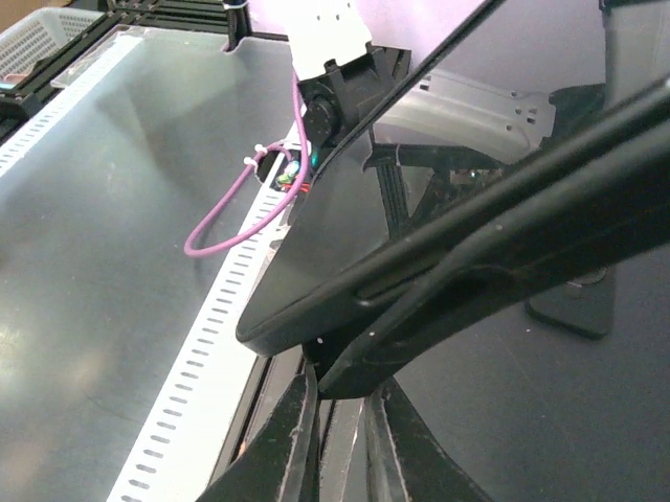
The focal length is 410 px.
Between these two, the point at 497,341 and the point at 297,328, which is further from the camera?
the point at 497,341

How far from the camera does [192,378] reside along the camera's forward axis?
1.182ft

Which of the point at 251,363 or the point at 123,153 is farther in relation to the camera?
the point at 123,153

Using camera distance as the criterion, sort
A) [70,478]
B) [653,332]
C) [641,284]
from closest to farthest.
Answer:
[70,478] < [653,332] < [641,284]

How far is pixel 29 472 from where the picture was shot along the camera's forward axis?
319mm

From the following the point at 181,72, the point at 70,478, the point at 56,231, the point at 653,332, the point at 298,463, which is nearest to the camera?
the point at 298,463

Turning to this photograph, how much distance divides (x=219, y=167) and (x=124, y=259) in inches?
6.40

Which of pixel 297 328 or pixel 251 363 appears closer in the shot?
pixel 297 328

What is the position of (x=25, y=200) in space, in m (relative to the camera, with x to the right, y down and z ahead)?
(-0.374, -0.064, 0.496)

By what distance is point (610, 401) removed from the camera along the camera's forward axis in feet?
1.12

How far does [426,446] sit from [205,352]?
341 mm

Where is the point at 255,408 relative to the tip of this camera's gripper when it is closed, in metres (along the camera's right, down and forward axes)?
(-0.066, 0.099, 0.250)

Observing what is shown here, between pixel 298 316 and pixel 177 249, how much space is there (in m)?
0.39

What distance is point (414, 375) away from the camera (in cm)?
35.8

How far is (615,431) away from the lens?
1.074 ft

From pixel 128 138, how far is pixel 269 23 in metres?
0.33

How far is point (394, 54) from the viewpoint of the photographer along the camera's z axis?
2.185ft

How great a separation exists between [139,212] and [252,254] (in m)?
0.15

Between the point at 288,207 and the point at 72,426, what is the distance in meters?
0.29

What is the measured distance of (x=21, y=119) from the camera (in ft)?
1.93

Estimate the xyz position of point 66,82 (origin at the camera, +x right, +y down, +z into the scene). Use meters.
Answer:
(-0.421, -0.272, 0.646)

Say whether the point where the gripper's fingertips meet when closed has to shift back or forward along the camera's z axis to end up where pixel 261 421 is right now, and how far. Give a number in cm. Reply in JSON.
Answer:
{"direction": "forward", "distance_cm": 24.3}

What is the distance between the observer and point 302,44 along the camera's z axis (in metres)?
0.36

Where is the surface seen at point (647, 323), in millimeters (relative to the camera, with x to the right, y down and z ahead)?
(299, 67, 382)

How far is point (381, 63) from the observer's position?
1.248 ft

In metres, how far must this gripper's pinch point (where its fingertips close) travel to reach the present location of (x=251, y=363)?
0.29

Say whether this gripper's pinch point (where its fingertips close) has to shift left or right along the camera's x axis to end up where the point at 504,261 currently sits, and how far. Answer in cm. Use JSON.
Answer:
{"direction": "right", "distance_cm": 2.0}
